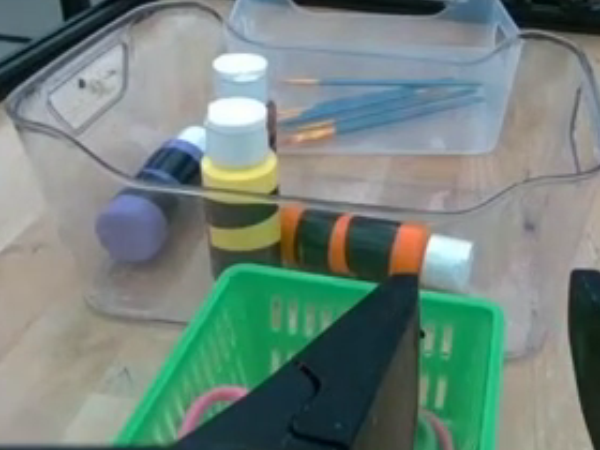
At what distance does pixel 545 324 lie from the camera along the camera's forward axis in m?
0.330

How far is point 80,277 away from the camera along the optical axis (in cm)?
37.3

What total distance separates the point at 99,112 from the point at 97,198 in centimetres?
8.8

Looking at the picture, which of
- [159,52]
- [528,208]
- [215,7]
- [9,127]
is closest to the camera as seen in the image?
[528,208]

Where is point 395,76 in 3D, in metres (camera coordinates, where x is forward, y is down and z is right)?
(0.439, -0.096, 0.062)

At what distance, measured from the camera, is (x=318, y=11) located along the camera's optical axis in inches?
28.75

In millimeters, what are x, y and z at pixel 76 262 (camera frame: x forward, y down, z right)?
(362, 17, -106)

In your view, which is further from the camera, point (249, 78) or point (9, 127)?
point (9, 127)

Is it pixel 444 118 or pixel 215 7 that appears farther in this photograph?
pixel 215 7

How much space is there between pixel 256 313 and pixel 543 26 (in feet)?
1.773

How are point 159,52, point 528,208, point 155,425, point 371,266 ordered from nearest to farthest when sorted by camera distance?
point 155,425
point 528,208
point 371,266
point 159,52

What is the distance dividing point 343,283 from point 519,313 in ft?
0.334

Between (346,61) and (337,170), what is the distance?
0.074 m

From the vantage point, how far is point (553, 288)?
31.6 cm

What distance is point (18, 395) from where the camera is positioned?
1.054ft

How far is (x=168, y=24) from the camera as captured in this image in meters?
0.437

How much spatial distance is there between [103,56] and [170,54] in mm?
65

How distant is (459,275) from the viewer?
1.074 ft

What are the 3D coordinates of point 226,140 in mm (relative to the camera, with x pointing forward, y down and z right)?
(303, -36, -30)

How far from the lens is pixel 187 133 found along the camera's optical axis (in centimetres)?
44.5

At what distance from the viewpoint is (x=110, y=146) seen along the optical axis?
0.402 metres

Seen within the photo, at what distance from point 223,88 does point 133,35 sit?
9.4cm
